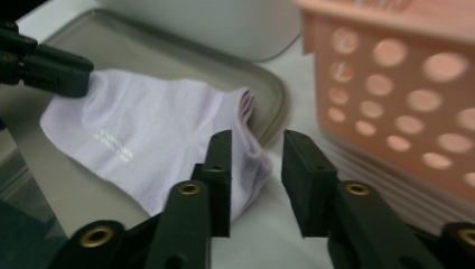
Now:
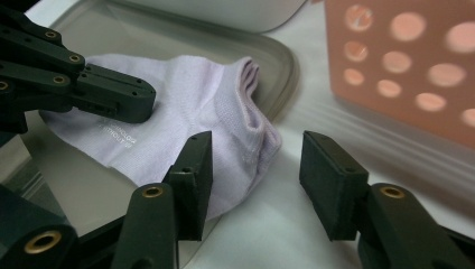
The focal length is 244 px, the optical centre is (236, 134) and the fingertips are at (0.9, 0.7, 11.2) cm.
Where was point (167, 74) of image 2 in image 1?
[168, 94]
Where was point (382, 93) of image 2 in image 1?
[361, 118]
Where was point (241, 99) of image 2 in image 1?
[240, 126]
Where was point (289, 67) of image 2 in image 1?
[281, 97]
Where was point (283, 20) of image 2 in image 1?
[278, 51]
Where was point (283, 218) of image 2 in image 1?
[272, 229]
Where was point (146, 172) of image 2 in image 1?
[146, 188]
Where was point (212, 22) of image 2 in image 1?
[211, 48]
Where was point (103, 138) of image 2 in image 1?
[98, 148]
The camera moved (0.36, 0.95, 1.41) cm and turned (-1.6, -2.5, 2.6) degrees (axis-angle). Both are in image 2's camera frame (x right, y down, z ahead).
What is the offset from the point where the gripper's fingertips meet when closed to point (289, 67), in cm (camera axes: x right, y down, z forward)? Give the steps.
Match in image 1: (281, 97)
Lens distortion: small
With the camera's turn undone = (281, 97) rotated by (1.6, 2.5, -2.6) degrees = (290, 87)
Parallax in y = 87 − 67 = 20 px
Pixels from centre = 87 − 134 = -47 px
Depth = (focal length × move down − pixels from centre × move ahead) ÷ parallax = (244 × 0.95 − (-47) × 1.41) ÷ 20 = (231.8 − (-66.27)) ÷ 20 = 298.07 ÷ 20 = 14.9 cm
Right of the camera = (x − centre x) × depth ÷ focal length = (289 − 236) × 14.9 ÷ 244 = 3.2 cm
Down from the camera = (y − centre y) × depth ÷ focal length = (67 − 134) × 14.9 ÷ 244 = -4.1 cm
From the fingertips = (right, down, depth) − fingertips = (3.2, -4.1, 14.9) − (0.9, 0.7, 11.2) = (2.3, -4.8, 3.7) cm
Between the fingers? no
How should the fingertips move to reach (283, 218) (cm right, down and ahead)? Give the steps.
Match in image 1: (272, 229)
Lens distortion: small
With the camera's turn undone = (272, 229) rotated by (1.6, 2.5, -2.6) degrees = (287, 220)
Parallax in x = 287 − 283 = 4 px, too small to triangulate
Depth by eye ≈ 10.9 cm
Right of the camera = (x − centre x) × depth ÷ focal length = (283 − 236) × 10.9 ÷ 244 = 2.1 cm
Down from the camera = (y − centre y) × depth ÷ focal length = (218 − 134) × 10.9 ÷ 244 = 3.8 cm
From the fingertips = (right, down, depth) − fingertips = (2.1, 3.8, 10.9) − (0.9, 0.7, 11.2) = (1.2, 3.1, -0.3) cm
Between the fingers? no
